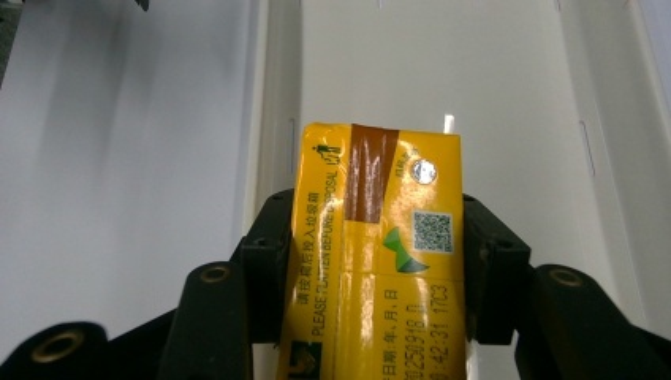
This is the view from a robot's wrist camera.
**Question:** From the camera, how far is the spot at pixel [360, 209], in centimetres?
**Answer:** 8.5 cm

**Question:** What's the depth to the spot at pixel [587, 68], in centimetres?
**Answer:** 21.8 cm

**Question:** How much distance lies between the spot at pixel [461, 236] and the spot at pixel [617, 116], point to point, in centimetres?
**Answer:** 18.0 cm

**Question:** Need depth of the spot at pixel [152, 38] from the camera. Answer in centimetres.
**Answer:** 22.4 cm

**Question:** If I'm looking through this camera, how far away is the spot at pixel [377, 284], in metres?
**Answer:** 0.080 m

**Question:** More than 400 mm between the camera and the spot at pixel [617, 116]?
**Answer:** nope

